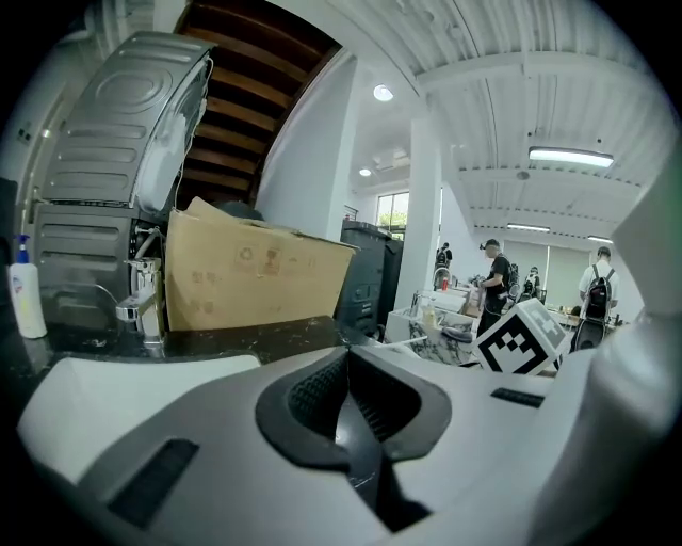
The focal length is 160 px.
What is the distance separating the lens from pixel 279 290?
427 mm

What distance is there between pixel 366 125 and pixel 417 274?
4494mm

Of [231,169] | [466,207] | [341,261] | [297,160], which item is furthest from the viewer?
[466,207]

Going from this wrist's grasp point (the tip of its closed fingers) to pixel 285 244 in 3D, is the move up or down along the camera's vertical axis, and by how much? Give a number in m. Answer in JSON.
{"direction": "up", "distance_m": 0.121}

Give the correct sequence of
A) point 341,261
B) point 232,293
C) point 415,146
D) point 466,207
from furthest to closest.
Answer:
point 466,207 → point 415,146 → point 341,261 → point 232,293

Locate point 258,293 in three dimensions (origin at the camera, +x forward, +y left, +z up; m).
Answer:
(0.391, 0.223, -0.060)

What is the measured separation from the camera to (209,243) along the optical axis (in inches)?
11.48

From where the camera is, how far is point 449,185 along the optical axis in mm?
2481

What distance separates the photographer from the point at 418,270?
1.266 meters

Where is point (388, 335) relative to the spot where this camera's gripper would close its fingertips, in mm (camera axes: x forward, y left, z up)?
(730, -241, -305)

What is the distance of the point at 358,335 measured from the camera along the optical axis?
1.548ft

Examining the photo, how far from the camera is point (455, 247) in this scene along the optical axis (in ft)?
16.686

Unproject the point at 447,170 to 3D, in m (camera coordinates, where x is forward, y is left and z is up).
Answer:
(2.129, -1.704, 1.662)

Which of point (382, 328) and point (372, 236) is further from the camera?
point (382, 328)

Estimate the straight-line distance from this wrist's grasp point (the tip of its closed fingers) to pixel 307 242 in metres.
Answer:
0.371

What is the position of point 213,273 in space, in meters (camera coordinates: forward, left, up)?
(0.313, 0.299, -0.006)

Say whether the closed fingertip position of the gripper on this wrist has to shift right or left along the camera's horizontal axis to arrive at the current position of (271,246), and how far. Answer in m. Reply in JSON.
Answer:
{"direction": "left", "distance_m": 0.189}

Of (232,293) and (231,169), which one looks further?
(231,169)

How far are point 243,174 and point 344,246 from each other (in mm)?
1932

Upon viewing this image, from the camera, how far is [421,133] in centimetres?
122.5

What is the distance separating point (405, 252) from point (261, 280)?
1.244 metres

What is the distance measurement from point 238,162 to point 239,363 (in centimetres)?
207.6

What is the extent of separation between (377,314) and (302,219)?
96.5 centimetres

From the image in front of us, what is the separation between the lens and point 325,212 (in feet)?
2.590

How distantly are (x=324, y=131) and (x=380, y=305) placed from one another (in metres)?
1.465

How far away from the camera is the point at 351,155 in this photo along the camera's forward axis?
80.9 centimetres

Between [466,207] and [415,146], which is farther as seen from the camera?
[466,207]
